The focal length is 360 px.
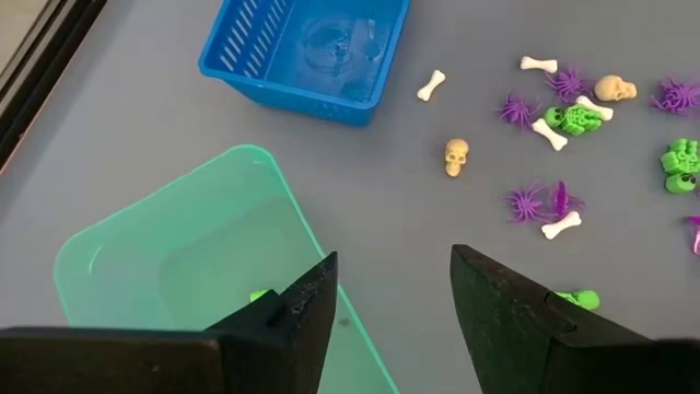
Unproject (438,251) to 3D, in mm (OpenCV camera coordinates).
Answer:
(55, 33, 230)

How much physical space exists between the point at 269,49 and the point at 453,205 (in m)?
0.178

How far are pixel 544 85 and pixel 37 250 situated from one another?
0.380 m

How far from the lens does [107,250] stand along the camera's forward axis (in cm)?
20.8

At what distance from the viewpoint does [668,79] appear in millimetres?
245

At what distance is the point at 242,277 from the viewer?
23.5 centimetres

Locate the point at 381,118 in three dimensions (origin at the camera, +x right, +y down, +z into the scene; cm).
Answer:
(2.0, -5.9, 25.5)

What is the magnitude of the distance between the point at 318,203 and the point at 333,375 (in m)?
0.110

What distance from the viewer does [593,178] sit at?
0.233 m

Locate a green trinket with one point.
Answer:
(258, 293)

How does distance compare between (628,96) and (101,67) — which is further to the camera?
(101,67)

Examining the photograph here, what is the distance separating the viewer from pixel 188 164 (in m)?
0.258

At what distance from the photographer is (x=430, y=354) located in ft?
0.709

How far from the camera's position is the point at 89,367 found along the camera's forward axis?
0.036 meters

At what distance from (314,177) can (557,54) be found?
19.8 cm

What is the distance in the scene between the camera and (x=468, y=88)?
25.5cm

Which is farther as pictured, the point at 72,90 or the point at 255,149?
the point at 72,90

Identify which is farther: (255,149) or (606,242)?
(606,242)
